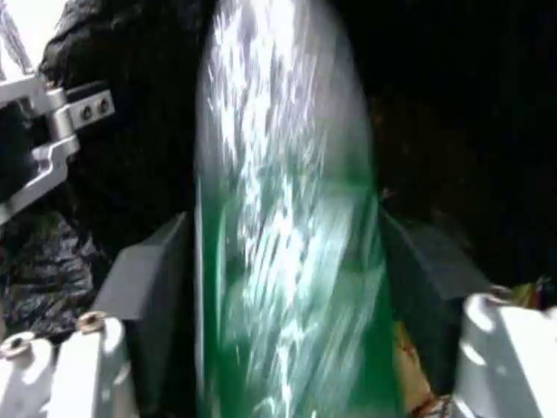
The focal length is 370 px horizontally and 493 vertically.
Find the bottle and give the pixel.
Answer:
(281,151)

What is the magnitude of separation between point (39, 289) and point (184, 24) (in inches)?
5.23

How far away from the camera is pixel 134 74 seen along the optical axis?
0.671 feet

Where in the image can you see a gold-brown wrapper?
(415, 381)

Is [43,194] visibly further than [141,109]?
No

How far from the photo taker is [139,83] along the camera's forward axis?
0.21 metres

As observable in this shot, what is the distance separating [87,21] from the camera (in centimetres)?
18.4

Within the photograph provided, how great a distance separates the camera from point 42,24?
0.41 meters

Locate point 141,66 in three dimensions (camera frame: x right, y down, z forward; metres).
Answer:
(-0.079, -0.062, 0.205)

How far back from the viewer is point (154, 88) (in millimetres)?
213

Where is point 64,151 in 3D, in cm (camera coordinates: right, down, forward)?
(-10.0, -2.0, 16.5)

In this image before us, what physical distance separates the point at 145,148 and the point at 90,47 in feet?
0.17

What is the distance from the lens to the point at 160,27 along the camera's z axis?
205 mm

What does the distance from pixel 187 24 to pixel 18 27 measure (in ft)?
1.06

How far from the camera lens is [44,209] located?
16.8 centimetres

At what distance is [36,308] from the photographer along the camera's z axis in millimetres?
163

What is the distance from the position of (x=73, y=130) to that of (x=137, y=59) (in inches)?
1.99
